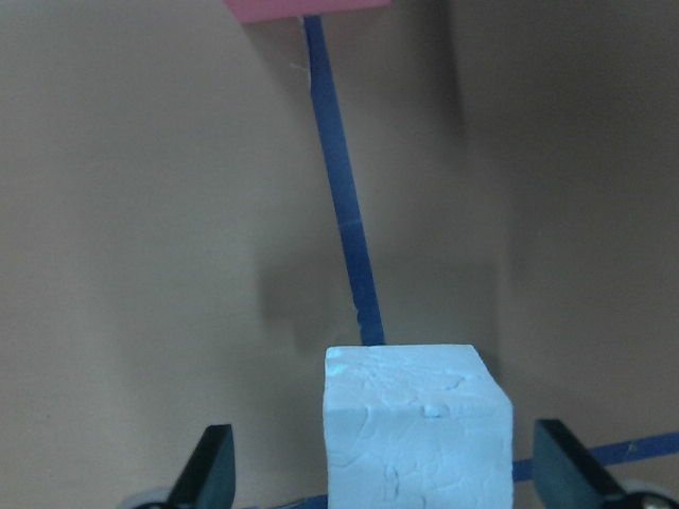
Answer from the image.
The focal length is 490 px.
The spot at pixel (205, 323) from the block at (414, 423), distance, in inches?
About 4.0 in, straight-line.
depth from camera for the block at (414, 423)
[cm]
I'd estimate 15.0 cm.
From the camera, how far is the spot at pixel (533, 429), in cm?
Roughly 21.2 cm from the viewpoint.
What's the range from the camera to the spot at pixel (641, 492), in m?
0.211 m or so.
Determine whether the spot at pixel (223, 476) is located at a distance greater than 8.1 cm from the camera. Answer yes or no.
Yes.
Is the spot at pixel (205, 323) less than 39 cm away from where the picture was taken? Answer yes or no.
Yes.
